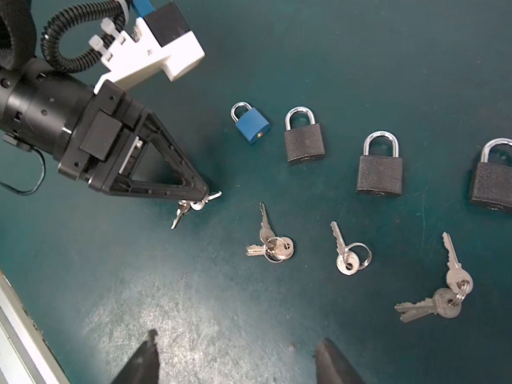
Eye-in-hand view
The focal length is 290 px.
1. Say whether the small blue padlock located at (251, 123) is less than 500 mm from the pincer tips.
yes
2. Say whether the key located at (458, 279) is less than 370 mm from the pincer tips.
yes
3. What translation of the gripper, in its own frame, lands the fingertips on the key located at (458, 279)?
154 mm right; 54 mm down; 89 mm forward
